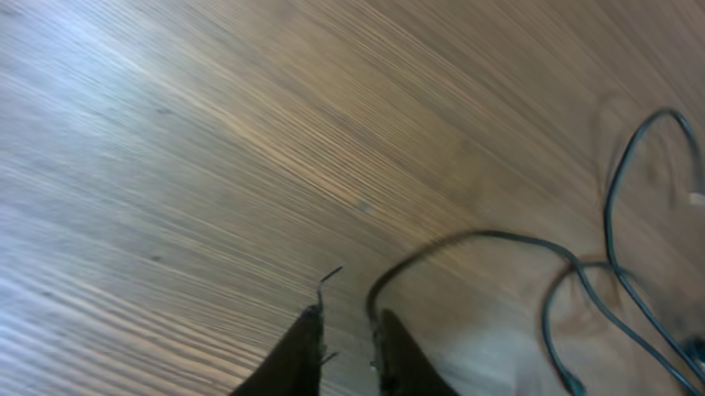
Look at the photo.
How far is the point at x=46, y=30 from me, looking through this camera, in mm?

roughly 200 mm

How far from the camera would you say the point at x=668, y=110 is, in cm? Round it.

roughly 38 cm

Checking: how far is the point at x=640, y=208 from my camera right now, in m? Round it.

roughly 0.38 m

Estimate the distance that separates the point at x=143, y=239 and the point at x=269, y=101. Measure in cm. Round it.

roughly 12 cm

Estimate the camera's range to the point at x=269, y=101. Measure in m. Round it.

roughly 0.24 m

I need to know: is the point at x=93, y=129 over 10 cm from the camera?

yes

